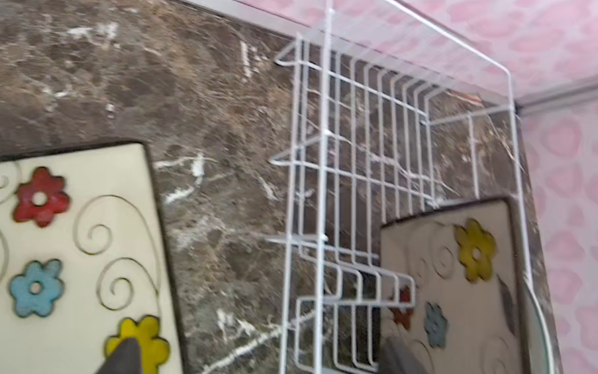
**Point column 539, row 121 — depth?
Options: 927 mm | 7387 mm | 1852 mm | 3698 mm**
927 mm

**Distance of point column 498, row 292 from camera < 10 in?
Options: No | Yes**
No

